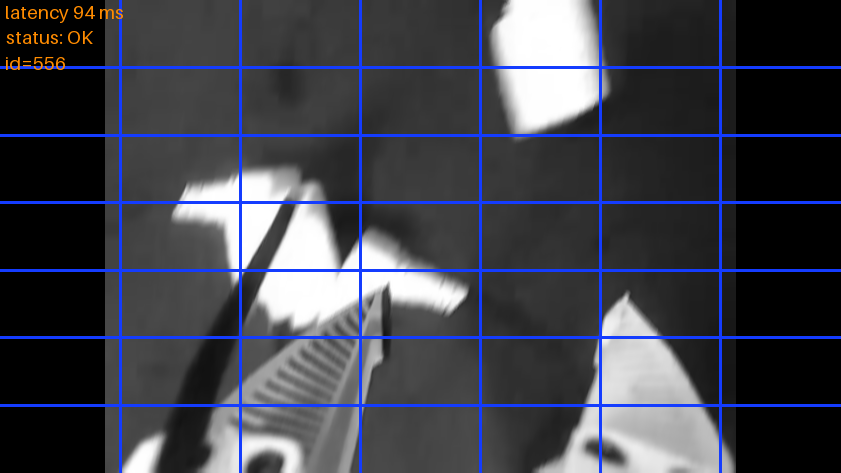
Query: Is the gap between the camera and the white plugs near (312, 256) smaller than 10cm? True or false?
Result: False.
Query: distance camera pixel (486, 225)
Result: Approximately 22.5cm.
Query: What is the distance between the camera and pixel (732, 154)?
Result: Approximately 20.6cm.
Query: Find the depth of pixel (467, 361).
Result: Approximately 24.0cm.
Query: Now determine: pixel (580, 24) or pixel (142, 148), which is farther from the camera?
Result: Pixel (142, 148).
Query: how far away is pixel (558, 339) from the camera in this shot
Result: Approximately 23.2cm.
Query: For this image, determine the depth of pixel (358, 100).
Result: Approximately 22.0cm.
